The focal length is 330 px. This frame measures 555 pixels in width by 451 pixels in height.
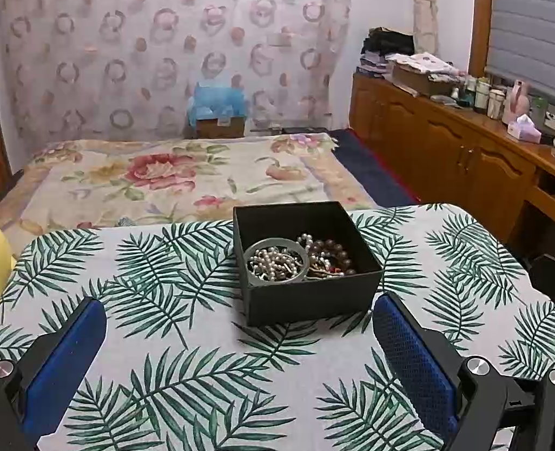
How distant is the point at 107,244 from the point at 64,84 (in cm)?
190.9

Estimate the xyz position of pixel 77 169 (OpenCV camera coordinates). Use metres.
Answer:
(-0.753, -0.206, 1.084)

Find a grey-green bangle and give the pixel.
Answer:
[276,245]

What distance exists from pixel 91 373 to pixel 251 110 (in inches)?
82.92

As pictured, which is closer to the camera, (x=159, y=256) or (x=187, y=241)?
(x=159, y=256)

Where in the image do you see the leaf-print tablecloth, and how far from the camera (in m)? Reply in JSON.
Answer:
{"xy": [187, 410], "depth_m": 0.229}

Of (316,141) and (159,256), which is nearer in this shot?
(159,256)

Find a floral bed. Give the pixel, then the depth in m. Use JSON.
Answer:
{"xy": [182, 177], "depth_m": 1.146}

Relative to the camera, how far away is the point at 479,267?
40.0 centimetres

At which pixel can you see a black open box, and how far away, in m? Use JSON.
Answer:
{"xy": [311, 304], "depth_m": 0.304}

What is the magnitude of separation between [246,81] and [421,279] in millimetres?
1972

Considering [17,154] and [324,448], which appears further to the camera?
[17,154]

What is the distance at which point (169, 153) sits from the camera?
1293mm

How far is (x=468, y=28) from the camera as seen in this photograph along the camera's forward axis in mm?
1549

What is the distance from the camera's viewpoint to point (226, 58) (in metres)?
1.920

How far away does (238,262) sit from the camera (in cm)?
34.0

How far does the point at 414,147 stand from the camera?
5.727ft

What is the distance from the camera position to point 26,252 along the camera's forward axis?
0.345m

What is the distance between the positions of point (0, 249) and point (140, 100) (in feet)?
5.403

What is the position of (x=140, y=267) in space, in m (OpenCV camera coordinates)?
(-0.155, 0.050, 0.356)

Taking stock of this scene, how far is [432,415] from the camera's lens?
0.069 metres
